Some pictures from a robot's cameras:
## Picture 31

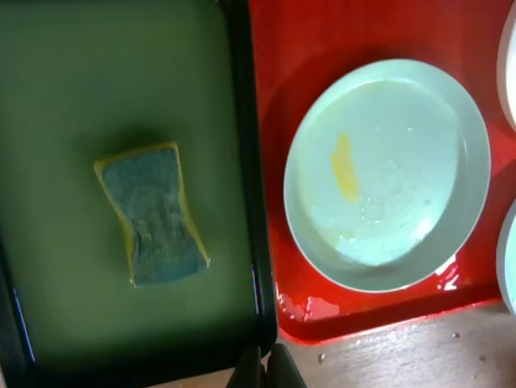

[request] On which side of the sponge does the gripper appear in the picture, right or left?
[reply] right
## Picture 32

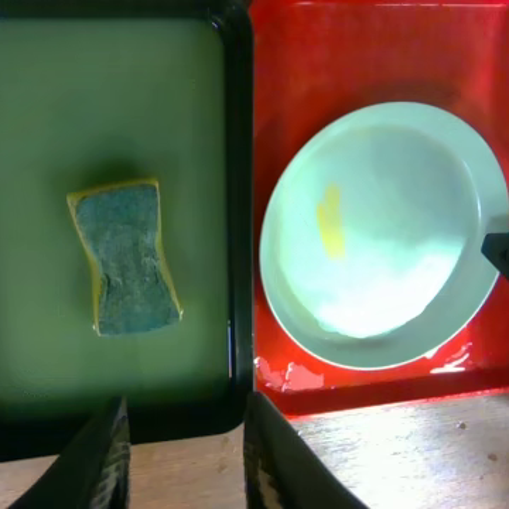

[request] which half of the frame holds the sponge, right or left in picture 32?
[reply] left
